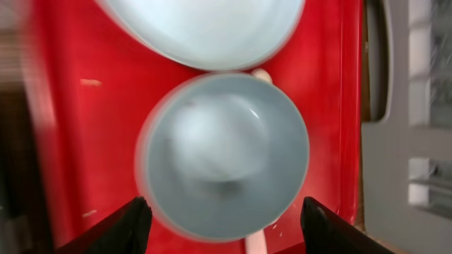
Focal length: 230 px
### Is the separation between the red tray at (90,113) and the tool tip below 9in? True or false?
true

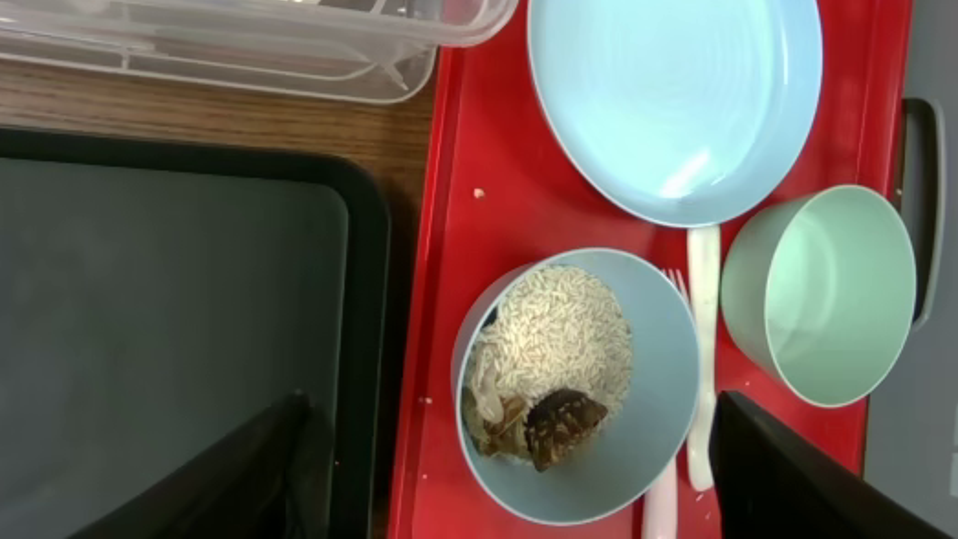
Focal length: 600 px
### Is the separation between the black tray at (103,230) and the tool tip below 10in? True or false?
true

